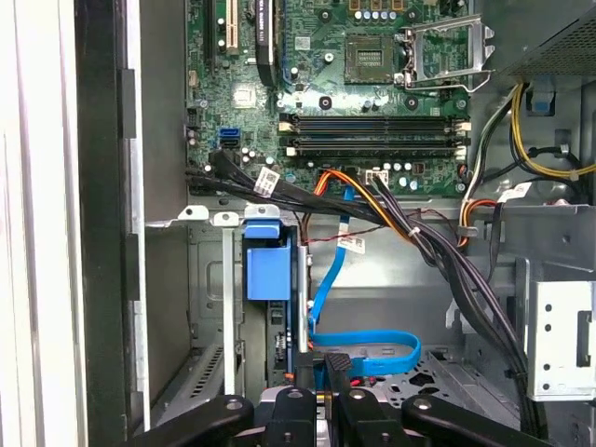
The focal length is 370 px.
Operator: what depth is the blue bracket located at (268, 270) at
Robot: Looks like 185 millimeters.
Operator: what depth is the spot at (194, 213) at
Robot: Looks like 183 millimeters.
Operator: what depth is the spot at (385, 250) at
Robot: Looks like 346 millimeters.
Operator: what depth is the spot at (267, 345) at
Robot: Looks like 195 millimeters.
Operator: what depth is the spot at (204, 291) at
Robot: Looks like 340 millimeters.
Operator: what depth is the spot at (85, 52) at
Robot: Looks like 164 millimeters.
